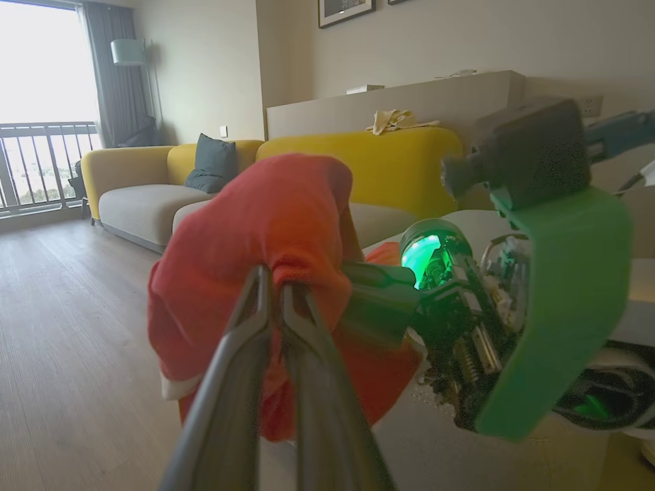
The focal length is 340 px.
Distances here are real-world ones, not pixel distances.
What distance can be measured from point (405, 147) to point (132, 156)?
6.702 feet

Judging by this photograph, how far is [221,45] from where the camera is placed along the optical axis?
7.228 ft

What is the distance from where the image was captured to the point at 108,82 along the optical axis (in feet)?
8.921

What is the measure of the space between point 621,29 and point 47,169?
3.814m

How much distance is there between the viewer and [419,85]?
4.833ft

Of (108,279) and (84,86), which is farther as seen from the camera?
(84,86)

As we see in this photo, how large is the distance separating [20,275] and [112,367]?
46.68 inches

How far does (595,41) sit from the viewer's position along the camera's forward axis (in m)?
1.309

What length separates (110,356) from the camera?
97.9 centimetres

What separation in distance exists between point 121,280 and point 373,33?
1855 millimetres

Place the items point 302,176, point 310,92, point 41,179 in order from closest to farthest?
point 302,176 → point 310,92 → point 41,179

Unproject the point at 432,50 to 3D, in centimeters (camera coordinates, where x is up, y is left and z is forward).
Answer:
(95.6, -51.3, 166.3)

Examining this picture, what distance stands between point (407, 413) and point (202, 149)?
199.8cm

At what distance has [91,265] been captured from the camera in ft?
5.548

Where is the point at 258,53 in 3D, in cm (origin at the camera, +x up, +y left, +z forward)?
(121.4, 43.0, 202.5)

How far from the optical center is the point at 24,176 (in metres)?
2.518

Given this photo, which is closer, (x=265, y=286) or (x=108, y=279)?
(x=265, y=286)

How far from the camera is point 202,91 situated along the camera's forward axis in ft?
8.043

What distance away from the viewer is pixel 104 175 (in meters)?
2.244

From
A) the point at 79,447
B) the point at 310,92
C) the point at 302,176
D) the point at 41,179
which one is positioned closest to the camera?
the point at 302,176

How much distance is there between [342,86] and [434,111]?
2.487ft

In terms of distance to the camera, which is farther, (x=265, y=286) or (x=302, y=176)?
(x=302, y=176)

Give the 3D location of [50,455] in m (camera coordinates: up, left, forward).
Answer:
(-0.465, 0.604, 0.654)
